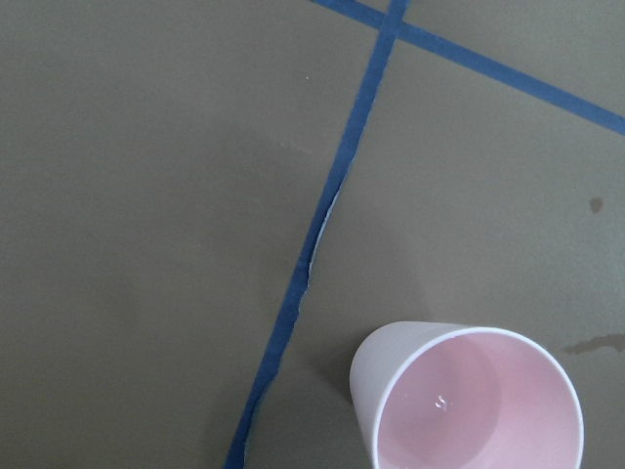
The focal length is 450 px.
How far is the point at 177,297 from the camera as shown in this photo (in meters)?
0.226

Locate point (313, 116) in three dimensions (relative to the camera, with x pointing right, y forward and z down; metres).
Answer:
(0.001, 0.238, -0.063)

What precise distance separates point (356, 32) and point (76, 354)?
8.54 inches

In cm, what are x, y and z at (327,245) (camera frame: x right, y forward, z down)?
(0.8, 23.7, 0.4)

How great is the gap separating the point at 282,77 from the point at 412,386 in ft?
0.572

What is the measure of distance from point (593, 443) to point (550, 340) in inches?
2.46

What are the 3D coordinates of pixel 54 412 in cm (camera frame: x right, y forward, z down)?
(-12.4, 21.7, 8.4)

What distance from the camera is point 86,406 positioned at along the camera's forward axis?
219 mm

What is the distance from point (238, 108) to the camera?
0.233m

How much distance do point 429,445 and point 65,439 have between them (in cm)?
18.0

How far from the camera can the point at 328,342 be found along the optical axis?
23.5 centimetres

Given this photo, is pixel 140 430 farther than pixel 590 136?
No

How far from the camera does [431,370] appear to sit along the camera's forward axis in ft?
0.779

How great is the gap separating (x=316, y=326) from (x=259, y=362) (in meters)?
0.034

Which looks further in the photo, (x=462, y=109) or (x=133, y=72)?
(x=462, y=109)

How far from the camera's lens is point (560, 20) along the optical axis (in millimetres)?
258

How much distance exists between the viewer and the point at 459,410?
23.4cm

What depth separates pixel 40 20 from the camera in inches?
8.76

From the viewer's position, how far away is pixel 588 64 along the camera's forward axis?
0.852 ft

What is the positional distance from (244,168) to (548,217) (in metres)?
0.169
